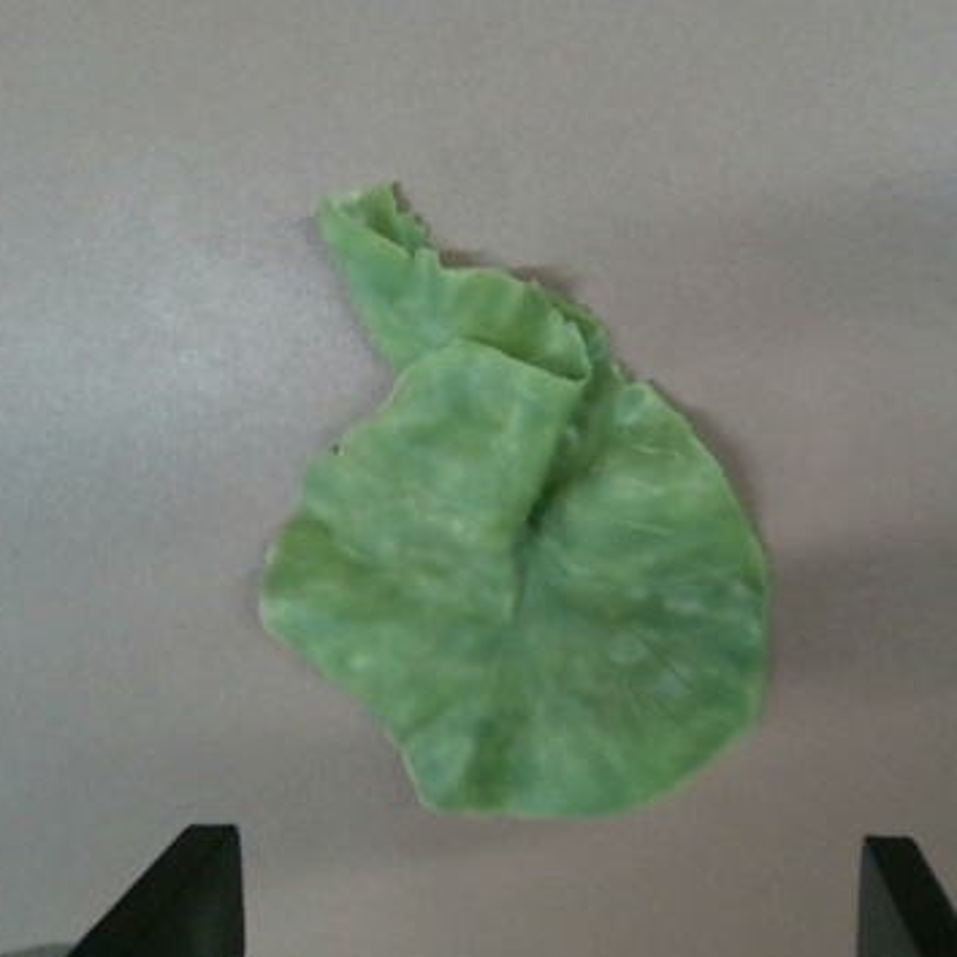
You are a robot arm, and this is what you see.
- Along the tool's pointing axis, how far past the tip is the green lettuce (cm)? Number only.
= 7
